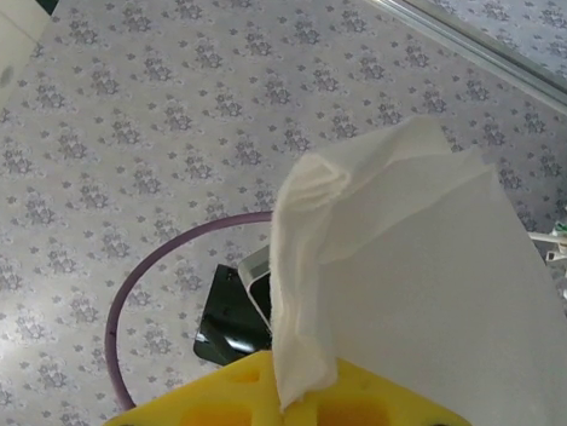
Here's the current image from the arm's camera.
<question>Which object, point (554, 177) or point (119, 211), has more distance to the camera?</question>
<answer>Point (554, 177).</answer>
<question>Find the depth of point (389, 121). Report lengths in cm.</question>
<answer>Roughly 83.0 cm.</answer>
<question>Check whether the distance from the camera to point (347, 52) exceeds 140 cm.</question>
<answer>No.</answer>
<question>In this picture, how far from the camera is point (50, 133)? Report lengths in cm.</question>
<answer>Roughly 74.3 cm.</answer>
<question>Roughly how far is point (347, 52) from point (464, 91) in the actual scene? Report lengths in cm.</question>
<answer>Roughly 22.8 cm.</answer>
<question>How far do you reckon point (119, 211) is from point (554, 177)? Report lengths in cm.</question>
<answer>Roughly 79.0 cm.</answer>
